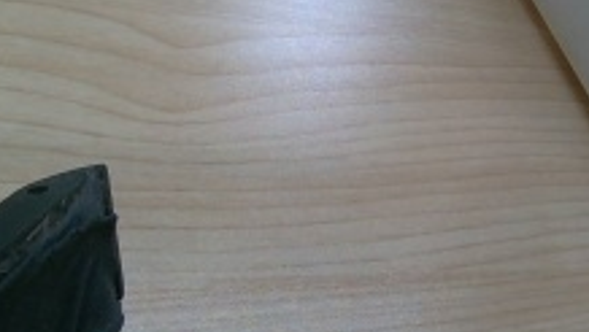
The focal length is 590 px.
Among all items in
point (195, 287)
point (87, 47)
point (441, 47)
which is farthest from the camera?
point (441, 47)

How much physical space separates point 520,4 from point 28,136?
0.645ft

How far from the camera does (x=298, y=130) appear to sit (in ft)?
0.541

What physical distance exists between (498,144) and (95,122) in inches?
4.58

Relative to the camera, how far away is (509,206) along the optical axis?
0.162 metres

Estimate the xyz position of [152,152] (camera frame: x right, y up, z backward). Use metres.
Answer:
(-0.035, 0.003, -0.149)

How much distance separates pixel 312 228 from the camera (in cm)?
14.3

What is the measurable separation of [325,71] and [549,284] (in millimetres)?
91

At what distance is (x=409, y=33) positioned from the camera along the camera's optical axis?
0.209 metres

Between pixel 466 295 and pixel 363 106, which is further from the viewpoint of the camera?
pixel 363 106

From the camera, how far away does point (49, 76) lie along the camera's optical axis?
16.0 centimetres

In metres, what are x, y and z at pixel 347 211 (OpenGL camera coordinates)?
(0.014, -0.012, -0.149)

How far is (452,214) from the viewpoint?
0.155 meters

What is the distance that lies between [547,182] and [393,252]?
0.062m

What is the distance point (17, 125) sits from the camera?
147mm

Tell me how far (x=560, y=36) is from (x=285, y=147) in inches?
4.87

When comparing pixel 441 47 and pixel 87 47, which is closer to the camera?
pixel 87 47

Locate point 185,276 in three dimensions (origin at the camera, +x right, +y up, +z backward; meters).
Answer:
(-0.023, -0.024, -0.128)

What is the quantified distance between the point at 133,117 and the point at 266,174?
37mm

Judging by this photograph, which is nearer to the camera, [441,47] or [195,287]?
[195,287]

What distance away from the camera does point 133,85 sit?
16.4 cm

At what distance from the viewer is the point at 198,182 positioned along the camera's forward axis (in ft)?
0.480

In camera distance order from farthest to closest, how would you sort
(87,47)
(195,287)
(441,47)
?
1. (441,47)
2. (87,47)
3. (195,287)
